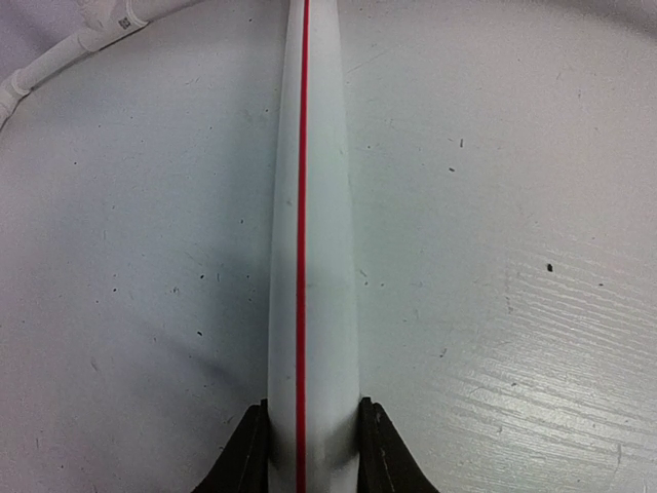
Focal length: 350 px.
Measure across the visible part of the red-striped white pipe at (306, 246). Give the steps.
Physical size ≈ 2.7 cm
Edges: (272, 246), (352, 246)
Apparent size = 352 − 272 = 80 px
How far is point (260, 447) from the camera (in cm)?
7.7
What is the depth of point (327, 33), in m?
0.153
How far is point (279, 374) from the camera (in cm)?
10.0
